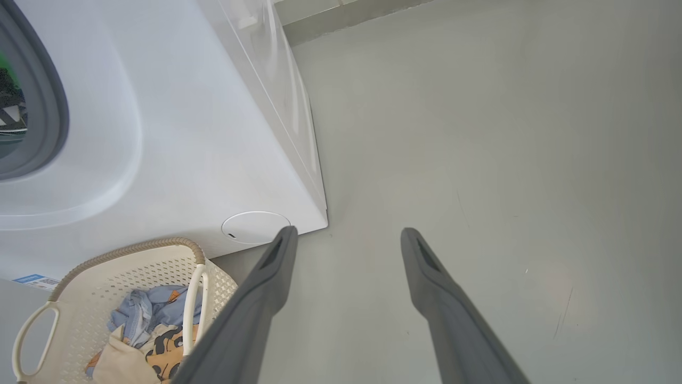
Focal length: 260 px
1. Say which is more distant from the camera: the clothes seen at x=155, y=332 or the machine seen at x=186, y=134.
The clothes lies farther out.
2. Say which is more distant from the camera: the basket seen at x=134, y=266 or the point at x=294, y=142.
The basket seen at x=134, y=266 lies farther out.
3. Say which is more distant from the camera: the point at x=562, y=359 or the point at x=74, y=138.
The point at x=562, y=359 lies farther out.
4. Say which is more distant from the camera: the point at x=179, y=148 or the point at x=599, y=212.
The point at x=599, y=212 lies farther out.
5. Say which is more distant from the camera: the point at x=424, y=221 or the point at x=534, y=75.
The point at x=534, y=75 lies farther out.
